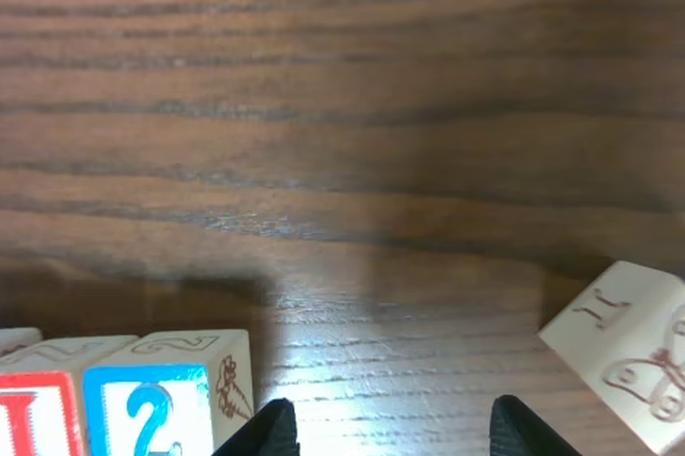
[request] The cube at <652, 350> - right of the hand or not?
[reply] yes
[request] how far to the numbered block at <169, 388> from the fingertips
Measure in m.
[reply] 0.051 metres
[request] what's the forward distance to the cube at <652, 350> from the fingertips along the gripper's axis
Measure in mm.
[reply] 13 millimetres
